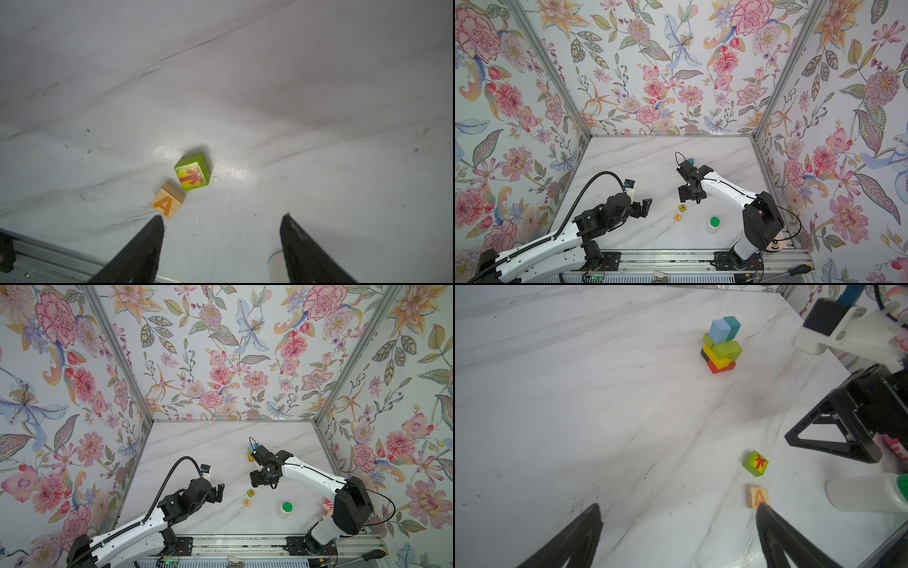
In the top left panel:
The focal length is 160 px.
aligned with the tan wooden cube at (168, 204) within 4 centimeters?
No
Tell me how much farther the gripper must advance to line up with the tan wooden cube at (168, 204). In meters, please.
0.07 meters
